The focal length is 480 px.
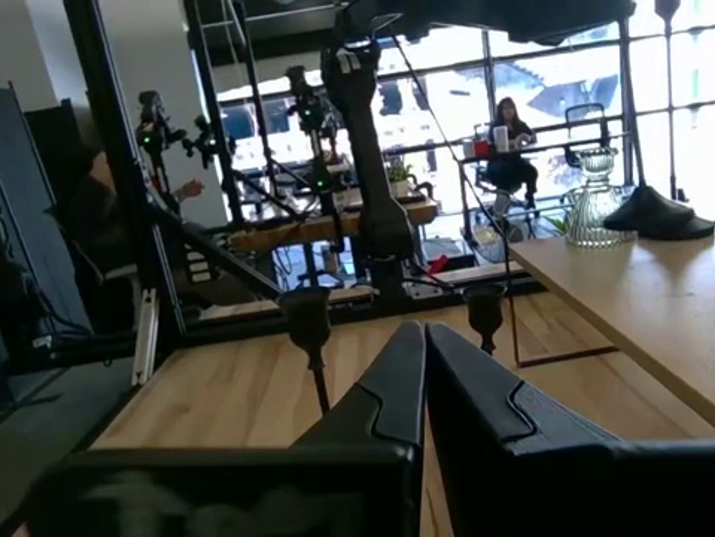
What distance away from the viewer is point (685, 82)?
3423 millimetres

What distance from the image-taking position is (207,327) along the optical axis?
2.726 feet

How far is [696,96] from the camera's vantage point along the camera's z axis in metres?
3.403

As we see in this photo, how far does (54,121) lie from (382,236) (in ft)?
12.430

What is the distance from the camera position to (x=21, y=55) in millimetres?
3429

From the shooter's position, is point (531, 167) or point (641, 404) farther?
point (531, 167)

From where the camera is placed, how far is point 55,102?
3.508 m

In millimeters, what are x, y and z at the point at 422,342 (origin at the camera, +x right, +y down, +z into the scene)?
(13, 14, 92)

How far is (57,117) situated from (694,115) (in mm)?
4685

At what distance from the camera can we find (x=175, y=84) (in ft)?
12.283

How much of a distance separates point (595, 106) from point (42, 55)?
4.216 metres

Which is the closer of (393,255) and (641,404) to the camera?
(641,404)

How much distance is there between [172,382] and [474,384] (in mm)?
679

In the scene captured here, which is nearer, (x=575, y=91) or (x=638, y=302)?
(x=638, y=302)

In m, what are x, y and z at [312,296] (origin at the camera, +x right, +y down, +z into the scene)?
(-0.025, 0.016, 0.276)

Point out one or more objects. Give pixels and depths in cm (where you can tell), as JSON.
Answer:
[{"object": "wooden table", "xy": [210, 396], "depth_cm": 62.5}, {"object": "raised wooden shelf", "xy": [687, 322], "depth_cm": 28.1}, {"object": "clear glass holder", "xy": [598, 202]}]

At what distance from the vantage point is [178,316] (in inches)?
31.28

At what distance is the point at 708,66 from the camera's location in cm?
336.6
